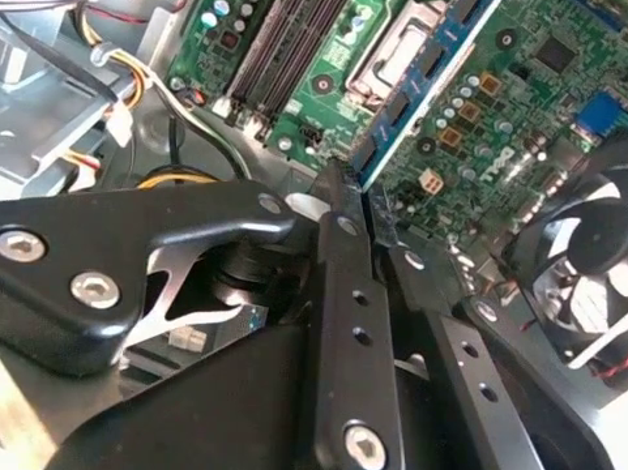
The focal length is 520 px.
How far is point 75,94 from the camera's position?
23.4 cm

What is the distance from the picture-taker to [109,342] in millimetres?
71

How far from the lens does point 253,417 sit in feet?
0.234

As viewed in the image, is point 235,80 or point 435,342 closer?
point 435,342

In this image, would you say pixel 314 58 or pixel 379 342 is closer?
pixel 379 342

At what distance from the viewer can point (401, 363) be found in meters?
0.099

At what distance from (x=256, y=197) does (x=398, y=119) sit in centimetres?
6.6

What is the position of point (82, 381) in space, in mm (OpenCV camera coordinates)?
(-33, 21, 73)

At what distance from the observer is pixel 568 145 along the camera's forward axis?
319 millimetres

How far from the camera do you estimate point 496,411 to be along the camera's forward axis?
0.083 metres

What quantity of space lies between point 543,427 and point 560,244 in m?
0.195

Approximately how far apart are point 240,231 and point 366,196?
0.194 ft

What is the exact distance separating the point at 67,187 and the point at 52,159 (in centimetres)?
7.9

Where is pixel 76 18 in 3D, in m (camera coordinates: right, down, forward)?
(-0.116, -0.106, 0.249)

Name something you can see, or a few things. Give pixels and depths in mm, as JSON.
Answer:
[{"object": "processor socket", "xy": [396, 30], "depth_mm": 281}, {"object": "ram", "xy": [431, 82], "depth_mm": 153}, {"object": "fan", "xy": [605, 248], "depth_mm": 237}]

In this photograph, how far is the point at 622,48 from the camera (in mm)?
291

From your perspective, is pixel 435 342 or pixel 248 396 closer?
pixel 248 396

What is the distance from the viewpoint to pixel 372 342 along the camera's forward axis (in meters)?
0.087
